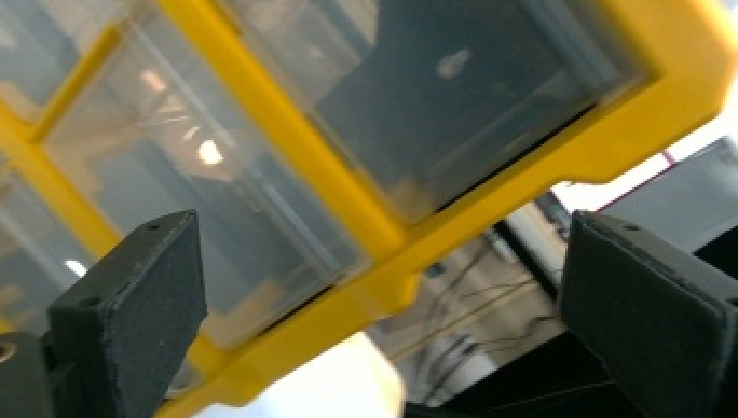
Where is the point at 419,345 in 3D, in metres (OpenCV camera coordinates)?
(0.174, 0.475, 1.640)

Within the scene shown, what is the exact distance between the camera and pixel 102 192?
0.584 feet

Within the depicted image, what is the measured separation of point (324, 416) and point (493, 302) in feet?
3.94

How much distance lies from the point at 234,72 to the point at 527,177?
9.5cm

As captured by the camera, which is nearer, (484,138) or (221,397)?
(484,138)

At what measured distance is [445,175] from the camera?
150mm

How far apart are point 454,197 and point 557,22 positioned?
5.6cm

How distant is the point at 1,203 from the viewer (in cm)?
17.7

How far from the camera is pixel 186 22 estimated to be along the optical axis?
14.5cm

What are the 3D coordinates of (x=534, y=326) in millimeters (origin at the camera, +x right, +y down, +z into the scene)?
(511, 366, 1491)

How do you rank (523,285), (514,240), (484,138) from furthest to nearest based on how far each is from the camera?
(523,285) → (514,240) → (484,138)

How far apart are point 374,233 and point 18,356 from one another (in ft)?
0.35

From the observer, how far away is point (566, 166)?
0.428 ft

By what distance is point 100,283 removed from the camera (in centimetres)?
6.7

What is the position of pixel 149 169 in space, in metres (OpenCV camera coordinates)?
(-0.082, -0.015, 0.171)

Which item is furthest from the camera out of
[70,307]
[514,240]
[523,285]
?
[523,285]

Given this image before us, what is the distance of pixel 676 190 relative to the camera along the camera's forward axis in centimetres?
348.4

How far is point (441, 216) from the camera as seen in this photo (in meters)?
0.15

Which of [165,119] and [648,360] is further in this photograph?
[165,119]

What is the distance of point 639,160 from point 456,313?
4.883ft

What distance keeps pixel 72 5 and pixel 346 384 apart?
0.38 m

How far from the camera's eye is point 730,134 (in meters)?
3.24
